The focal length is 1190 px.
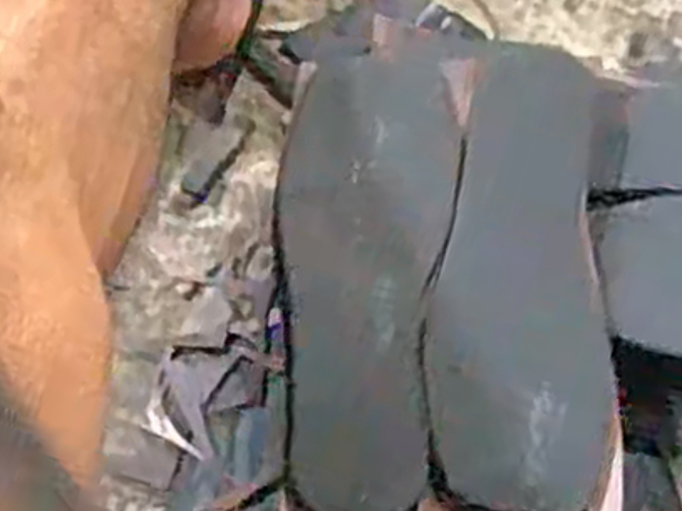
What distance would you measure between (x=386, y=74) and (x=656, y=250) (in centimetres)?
16.7

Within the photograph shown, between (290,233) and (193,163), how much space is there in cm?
8.4

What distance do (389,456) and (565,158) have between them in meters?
0.173

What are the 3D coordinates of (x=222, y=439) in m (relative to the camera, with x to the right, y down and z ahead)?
(-0.060, 0.093, 0.601)

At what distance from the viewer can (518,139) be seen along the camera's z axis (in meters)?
0.604

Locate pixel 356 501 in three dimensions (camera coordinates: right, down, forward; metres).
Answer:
(0.007, 0.118, 0.572)

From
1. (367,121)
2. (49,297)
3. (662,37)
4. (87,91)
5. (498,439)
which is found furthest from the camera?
(662,37)

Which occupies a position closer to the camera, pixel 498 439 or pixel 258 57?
pixel 498 439

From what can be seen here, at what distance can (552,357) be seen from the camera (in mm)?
567

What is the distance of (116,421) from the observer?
2.007 ft

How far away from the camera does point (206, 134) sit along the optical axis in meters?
0.662

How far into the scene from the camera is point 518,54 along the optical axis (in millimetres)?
613

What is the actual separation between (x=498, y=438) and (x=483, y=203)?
0.390 feet

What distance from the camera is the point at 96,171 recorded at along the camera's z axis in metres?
0.367

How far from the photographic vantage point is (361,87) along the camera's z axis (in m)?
0.625

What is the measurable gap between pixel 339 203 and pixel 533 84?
0.384ft

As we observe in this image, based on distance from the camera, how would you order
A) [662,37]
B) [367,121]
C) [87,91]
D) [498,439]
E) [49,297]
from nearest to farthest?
[49,297], [87,91], [498,439], [367,121], [662,37]

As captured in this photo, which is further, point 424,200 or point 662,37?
point 662,37

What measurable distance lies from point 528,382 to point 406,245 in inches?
3.65

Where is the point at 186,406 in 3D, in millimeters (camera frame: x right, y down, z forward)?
(-79, 77, 610)

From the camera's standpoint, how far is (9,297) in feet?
0.860

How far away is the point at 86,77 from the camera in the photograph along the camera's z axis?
387 mm

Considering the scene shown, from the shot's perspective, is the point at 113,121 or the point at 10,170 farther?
the point at 113,121
